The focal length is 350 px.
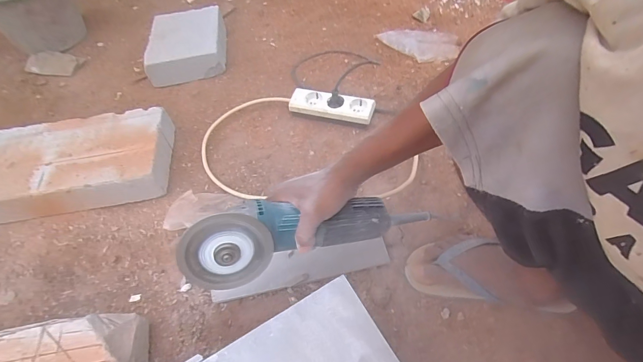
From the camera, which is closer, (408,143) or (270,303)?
(408,143)

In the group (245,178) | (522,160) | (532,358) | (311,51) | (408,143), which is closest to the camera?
(522,160)

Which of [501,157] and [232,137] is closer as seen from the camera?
[501,157]

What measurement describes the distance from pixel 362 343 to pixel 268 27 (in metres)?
0.979

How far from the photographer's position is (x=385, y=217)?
1.576 ft

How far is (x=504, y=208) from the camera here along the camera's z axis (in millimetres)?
295

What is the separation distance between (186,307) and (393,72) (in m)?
0.718

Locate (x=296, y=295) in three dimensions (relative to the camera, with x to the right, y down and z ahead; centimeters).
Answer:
(-4.2, 19.2, 59.0)

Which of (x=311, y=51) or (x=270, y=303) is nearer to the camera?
(x=270, y=303)

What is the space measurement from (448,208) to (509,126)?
438mm

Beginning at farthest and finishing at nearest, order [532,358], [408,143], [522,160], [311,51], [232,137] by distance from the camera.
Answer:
[311,51], [232,137], [532,358], [408,143], [522,160]

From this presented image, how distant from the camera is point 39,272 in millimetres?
640

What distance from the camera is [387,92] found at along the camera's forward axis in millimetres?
863

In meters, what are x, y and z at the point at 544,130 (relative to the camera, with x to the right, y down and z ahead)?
(0.149, -0.034, 0.236)

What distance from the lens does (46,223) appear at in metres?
0.698

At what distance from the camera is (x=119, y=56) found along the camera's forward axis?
3.608 ft

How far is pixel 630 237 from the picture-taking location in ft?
0.660

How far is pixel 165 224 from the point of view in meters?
0.634

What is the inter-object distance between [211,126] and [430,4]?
80.4 centimetres

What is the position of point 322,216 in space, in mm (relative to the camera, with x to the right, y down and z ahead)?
(1, 43, 428)

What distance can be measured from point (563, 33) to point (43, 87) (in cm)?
120.4

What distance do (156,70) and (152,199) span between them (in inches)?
15.62

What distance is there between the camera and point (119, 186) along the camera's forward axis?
67.0 cm
